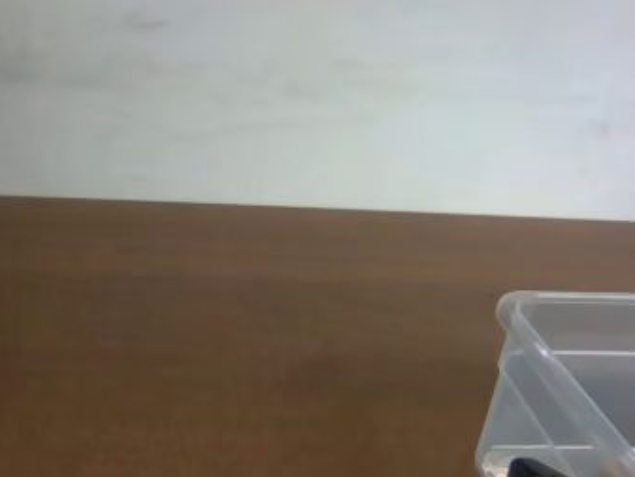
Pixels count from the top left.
Question: If you stretched a string from the spot at [266, 172] straight to the spot at [564, 93], how long would it be, in cm? Answer in a sentence.
Answer: Measured point to point, the spot at [266, 172] and the spot at [564, 93] are 29.2 centimeters apart.

Question: Range to the spot at [521, 381], in cm? Answer in a sentence.
Answer: The range from the camera to the spot at [521, 381] is 29.8 centimeters.

Question: Which object has the greater depth, the spot at [375, 291] or the spot at [266, 172]? Answer in a sentence.
Answer: Comparing how far the spot at [375, 291] and the spot at [266, 172] are from the camera, the farther is the spot at [266, 172].

Question: How far away does the spot at [276, 221] sit from the point where this was shot, in cm? Answer in a sentence.
Answer: Relative to the camera, the spot at [276, 221] sits at a depth of 60.0 centimeters.

Question: Estimate the distance from the camera to the spot at [377, 34]. Measure in cm. Answer in a sentence.
Answer: The depth of the spot at [377, 34] is 58.1 centimeters.

Question: Let me know the depth of the spot at [564, 93]. Measure in cm. Answer in a sentence.
Answer: The distance from the camera to the spot at [564, 93] is 64.0 centimeters.

Question: Range to the spot at [462, 14], in cm? Answer in a sentence.
Answer: The scene depth at the spot at [462, 14] is 58.8 centimeters.

